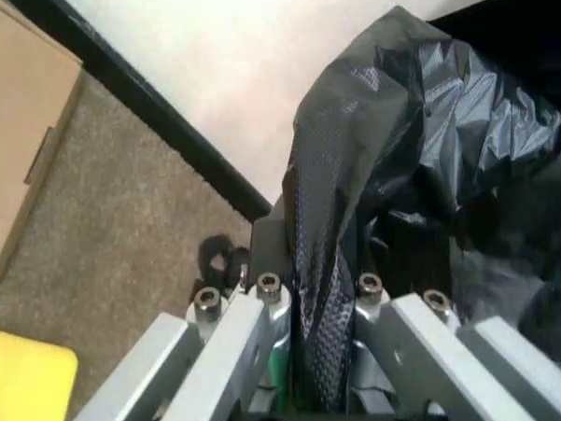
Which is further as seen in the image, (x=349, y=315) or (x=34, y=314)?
(x=34, y=314)

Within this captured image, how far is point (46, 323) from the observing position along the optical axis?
29.5 cm

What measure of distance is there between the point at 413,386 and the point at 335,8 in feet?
0.849

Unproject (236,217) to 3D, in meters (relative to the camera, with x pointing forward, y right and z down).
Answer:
(0.483, -0.070, 0.009)

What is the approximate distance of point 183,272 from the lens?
0.405 metres

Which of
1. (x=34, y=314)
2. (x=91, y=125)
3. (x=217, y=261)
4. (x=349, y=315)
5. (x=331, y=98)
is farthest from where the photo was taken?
(x=217, y=261)

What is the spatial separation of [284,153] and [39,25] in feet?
0.990

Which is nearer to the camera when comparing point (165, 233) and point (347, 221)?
point (347, 221)

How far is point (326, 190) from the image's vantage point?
9.8 centimetres

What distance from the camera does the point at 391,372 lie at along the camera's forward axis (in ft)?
0.264

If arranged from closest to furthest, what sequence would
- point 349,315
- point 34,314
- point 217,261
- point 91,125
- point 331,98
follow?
point 349,315
point 331,98
point 34,314
point 91,125
point 217,261

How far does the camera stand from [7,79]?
0.852 feet

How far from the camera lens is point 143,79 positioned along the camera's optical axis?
371mm

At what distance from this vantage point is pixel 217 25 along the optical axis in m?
0.304

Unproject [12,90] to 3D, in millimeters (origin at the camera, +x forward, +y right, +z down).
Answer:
(260, -235, -79)

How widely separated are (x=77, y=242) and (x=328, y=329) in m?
0.341

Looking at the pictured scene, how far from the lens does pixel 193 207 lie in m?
0.437

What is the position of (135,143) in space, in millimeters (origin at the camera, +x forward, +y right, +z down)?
(399, -192, -67)

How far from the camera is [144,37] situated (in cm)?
33.2

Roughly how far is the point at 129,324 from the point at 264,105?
247 millimetres

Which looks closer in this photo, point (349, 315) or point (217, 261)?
point (349, 315)

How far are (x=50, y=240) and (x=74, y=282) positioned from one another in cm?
4.1

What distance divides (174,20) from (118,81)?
0.115m
